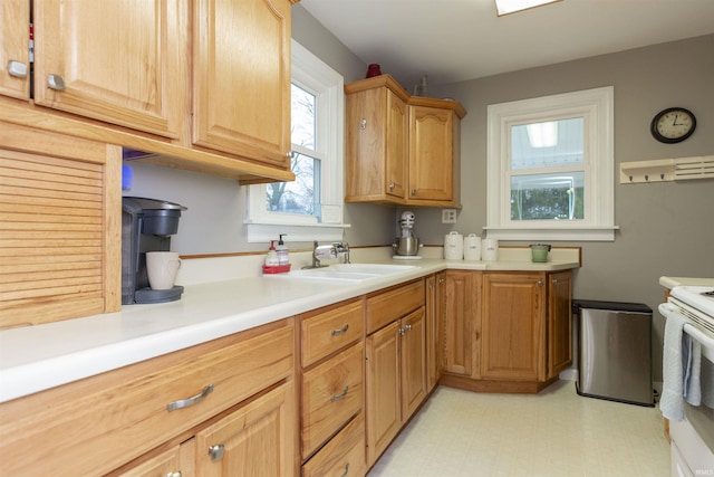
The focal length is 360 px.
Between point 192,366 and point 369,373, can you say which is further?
point 369,373

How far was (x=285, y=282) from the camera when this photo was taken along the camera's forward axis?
1.56 meters

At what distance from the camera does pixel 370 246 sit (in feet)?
9.39

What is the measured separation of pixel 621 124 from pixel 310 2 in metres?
2.34

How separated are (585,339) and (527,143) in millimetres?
1576

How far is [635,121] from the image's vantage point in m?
2.64

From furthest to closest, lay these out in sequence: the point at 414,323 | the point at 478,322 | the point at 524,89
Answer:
1. the point at 524,89
2. the point at 478,322
3. the point at 414,323

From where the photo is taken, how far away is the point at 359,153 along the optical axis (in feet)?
8.26

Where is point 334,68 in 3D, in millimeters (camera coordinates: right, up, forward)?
(-152, 1130, 2424)

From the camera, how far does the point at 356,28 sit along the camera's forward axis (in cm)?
236

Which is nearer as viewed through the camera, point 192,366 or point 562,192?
point 192,366

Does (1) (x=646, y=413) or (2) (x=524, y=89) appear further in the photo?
(2) (x=524, y=89)

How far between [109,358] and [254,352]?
1.19 feet

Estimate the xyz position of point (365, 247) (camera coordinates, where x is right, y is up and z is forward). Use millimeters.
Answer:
(64, -68, 2779)

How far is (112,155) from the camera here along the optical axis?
2.93 ft

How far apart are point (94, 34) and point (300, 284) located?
0.99 metres

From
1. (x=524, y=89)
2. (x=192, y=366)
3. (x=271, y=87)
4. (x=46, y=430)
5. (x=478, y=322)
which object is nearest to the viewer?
(x=46, y=430)

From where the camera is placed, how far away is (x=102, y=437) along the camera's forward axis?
2.00 feet

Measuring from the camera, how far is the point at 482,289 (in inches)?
97.6

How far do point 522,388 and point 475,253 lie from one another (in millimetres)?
1019

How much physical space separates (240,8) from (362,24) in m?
1.27

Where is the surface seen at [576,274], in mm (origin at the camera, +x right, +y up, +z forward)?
(1682, -274, 2791)

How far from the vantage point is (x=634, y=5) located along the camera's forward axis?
2.14m
